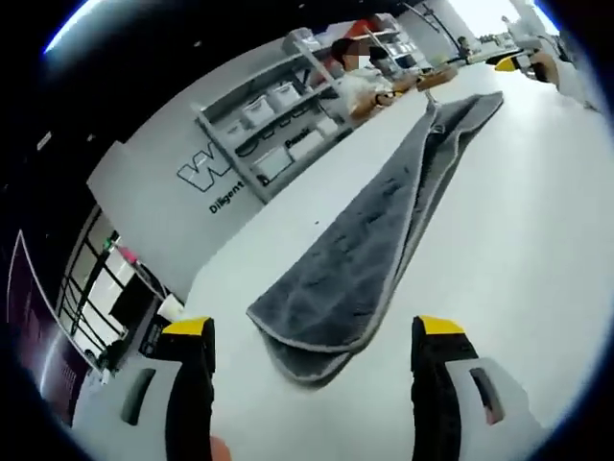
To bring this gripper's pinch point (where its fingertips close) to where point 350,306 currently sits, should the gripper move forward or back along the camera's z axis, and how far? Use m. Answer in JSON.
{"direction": "forward", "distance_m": 0.045}

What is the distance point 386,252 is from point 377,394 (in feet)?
0.43

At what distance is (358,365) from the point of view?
0.13m

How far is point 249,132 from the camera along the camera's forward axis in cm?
180.1

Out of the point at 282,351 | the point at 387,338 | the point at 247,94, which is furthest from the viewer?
the point at 247,94

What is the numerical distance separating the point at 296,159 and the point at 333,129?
698 mm

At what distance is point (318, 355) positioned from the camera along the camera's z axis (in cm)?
15.1

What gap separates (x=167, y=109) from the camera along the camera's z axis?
1.85m

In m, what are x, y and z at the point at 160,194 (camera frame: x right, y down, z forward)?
(-1.876, -0.440, 2.007)

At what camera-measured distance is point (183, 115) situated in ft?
6.46

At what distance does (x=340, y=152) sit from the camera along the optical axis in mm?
809

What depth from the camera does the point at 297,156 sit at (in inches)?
87.25

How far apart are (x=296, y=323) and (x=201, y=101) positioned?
2950 mm

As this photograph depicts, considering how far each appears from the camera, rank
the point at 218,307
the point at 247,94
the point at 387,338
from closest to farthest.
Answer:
the point at 387,338 → the point at 218,307 → the point at 247,94

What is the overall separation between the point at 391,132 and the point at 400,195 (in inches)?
18.44

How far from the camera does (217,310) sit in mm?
381

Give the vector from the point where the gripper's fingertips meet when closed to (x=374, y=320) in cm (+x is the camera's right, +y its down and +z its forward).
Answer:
(5.5, 2.4, 2.6)

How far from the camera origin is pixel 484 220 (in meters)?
0.14

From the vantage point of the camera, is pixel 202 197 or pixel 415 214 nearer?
pixel 415 214

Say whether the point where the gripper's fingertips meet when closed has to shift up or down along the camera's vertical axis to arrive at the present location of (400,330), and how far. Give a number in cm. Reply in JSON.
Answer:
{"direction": "down", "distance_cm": 2.8}

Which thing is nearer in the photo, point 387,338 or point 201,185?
point 387,338

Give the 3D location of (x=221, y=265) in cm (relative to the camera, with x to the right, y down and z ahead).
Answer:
(-31.3, 12.4, 65.3)

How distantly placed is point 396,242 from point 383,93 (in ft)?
4.45

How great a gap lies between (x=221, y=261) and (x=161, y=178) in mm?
2144

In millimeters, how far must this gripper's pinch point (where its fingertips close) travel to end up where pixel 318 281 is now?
90

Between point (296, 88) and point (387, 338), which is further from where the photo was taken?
point (296, 88)

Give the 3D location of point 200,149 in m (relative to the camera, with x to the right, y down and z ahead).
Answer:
(-1.387, -1.012, 2.154)
